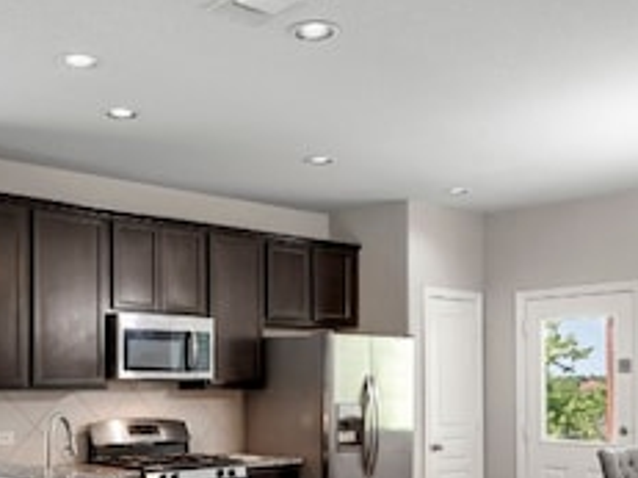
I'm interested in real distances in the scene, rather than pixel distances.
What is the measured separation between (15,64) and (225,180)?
2313 millimetres

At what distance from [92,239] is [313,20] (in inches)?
94.4

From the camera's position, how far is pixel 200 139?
4.84m

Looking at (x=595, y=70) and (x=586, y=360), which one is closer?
(x=595, y=70)

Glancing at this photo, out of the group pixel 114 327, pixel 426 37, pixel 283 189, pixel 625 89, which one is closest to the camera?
pixel 426 37

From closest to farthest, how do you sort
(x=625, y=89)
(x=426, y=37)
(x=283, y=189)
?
(x=426, y=37)
(x=625, y=89)
(x=283, y=189)

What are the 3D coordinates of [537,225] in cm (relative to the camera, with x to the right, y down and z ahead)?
(158, -6, 698)

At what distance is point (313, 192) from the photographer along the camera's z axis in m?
6.28

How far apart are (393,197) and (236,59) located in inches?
118

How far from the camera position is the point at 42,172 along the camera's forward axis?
5.35m

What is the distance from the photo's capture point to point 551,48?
12.2 feet

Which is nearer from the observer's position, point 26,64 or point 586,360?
point 26,64

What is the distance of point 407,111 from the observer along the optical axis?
177 inches

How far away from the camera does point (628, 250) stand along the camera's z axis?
6.47m

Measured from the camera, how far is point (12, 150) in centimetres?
495

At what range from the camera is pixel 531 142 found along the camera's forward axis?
5.14 metres

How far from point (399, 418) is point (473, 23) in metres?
3.30

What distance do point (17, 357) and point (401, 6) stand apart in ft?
9.20

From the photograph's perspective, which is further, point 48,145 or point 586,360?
point 586,360

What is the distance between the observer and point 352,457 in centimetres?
573

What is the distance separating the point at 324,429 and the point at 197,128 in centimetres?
214

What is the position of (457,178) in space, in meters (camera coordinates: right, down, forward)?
(0.84, -0.35, 5.95)

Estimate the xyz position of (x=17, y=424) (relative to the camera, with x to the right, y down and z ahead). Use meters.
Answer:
(-1.76, 1.07, 4.95)
